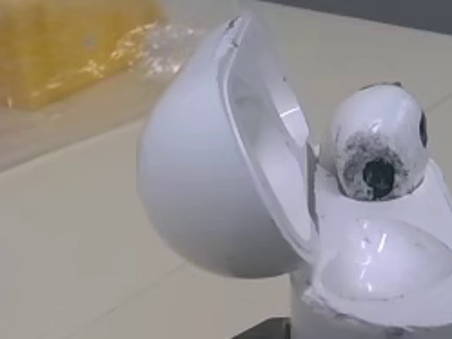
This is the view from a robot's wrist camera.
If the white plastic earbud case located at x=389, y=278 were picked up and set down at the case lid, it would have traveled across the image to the left.
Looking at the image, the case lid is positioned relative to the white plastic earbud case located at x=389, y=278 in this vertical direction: up.
